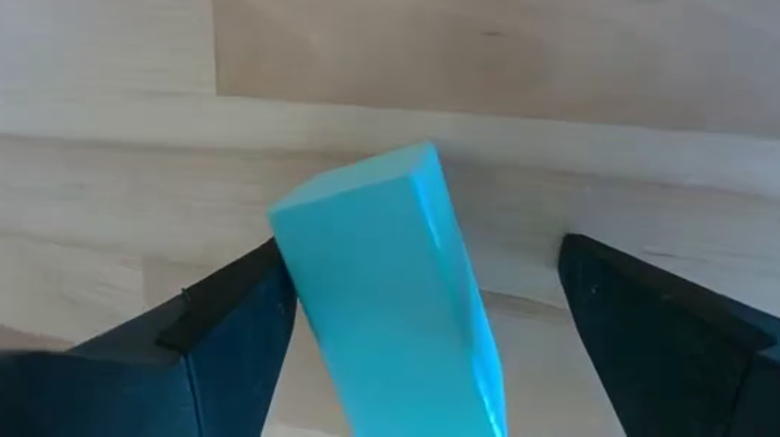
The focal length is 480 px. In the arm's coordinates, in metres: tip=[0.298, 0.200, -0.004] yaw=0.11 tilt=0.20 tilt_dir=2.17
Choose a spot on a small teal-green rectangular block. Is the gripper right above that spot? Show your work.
Small teal-green rectangular block: pixel (387, 298)
Going straight down, the gripper lands at: (427, 261)
Gap right in the image ≈ -0.007 m
Gap up in the image ≈ 0.000 m
Image right, in the arm's axes = (cos(yaw), sin(yaw)) = (cos(0.11), sin(0.11)) = (0.994, 0.110)
Image up, in the arm's axes = (-sin(yaw), cos(yaw)) = (-0.110, 0.994)
Move = gap right * image right + gap up * image up = -0.007 * (0.994, 0.110) + 0.000 * (-0.110, 0.994) = (-0.007, -0.001) m
Target = tip + move = (0.298, 0.200) + (-0.007, -0.001) = (0.291, 0.199) m
Length of the move = sqrt((-0.007)^2 + (-0.001)^2) = 0.007 m
Lined up (within 0.02 m)? 0.007 < 0.02, so yes
